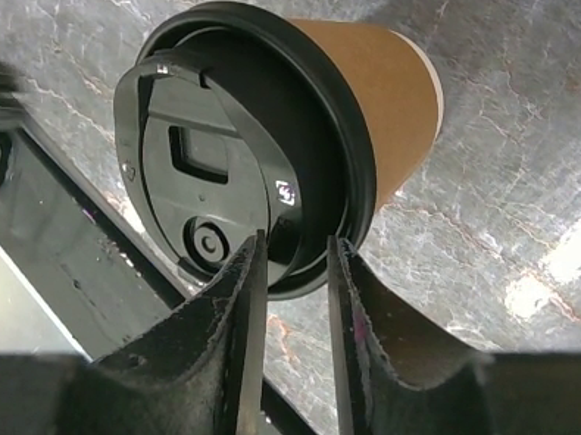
The surface at (243, 162) sits 14 cm from the camera.
From the look of it, the surface at (389, 21) is 22 cm from the camera.
The z-distance from the camera to the surface at (22, 191) is 43 cm.
As for the surface at (366, 2) and the surface at (277, 371), the farther away is the surface at (277, 371).
From where the picture was taken, the surface at (490, 46) is about 20 cm away.
